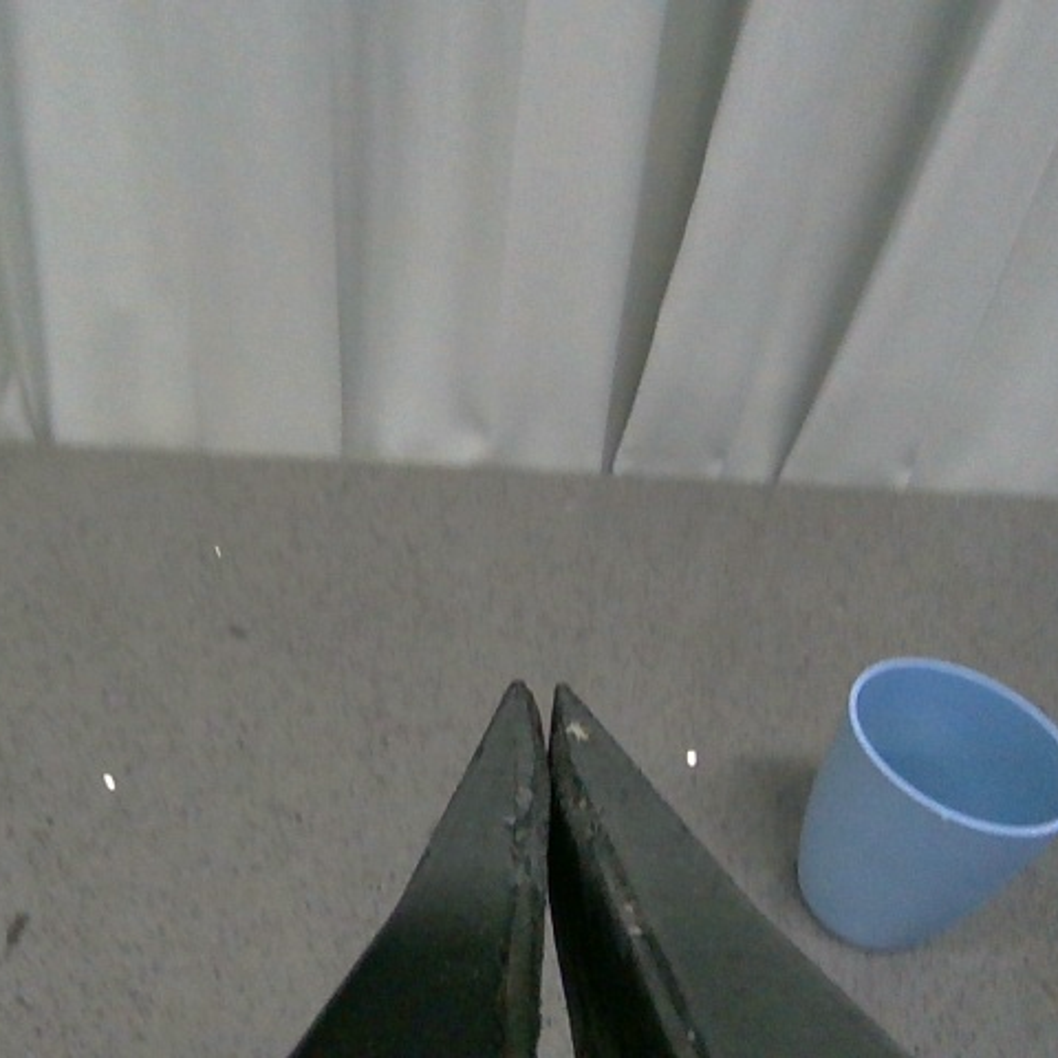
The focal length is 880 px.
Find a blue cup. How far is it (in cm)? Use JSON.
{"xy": [948, 781], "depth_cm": 35.7}
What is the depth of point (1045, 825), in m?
0.282
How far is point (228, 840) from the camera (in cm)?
38.0
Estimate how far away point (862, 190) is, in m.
0.537
